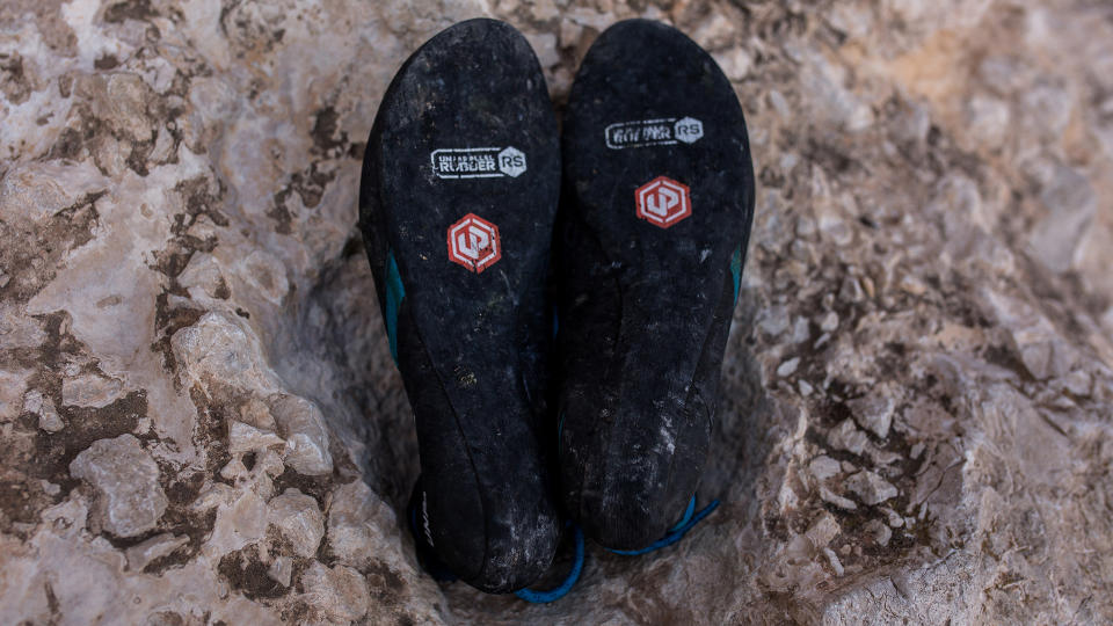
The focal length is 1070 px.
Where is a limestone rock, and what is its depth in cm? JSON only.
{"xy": [122, 485], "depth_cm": 41.3}
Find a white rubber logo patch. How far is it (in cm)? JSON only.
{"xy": [654, 132], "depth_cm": 50.8}
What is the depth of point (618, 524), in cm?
44.7
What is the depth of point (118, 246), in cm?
45.2
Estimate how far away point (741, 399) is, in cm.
51.1
